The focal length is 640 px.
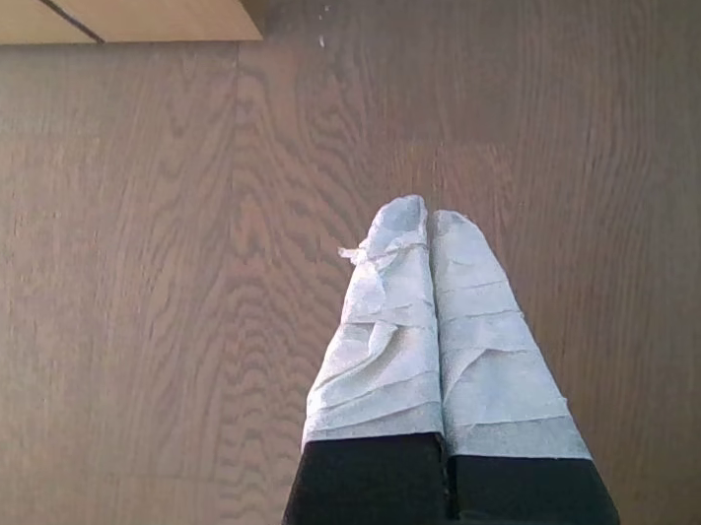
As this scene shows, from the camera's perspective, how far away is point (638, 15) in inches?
23.50

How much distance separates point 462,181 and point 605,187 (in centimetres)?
13.5

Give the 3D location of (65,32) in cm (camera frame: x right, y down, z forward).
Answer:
(-26.1, -21.2, 58.1)

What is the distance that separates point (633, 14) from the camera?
0.60 metres

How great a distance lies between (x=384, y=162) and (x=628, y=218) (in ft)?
0.78

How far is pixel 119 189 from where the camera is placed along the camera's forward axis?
2.071 ft

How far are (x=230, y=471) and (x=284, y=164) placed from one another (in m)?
0.30

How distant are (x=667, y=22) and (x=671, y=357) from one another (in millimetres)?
318

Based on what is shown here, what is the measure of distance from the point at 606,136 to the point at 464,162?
5.37 inches

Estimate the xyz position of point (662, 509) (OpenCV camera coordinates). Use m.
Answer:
(0.289, 0.230, 0.586)

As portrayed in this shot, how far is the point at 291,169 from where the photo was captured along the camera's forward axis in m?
0.62

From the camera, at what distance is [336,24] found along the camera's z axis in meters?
0.62

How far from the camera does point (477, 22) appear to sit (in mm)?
610

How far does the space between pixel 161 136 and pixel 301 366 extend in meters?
0.27

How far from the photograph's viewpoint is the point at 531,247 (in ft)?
1.97

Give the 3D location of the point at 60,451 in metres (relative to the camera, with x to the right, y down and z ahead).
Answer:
(-0.284, 0.186, 0.631)

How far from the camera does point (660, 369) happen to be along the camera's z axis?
0.59m

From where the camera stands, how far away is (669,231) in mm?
590
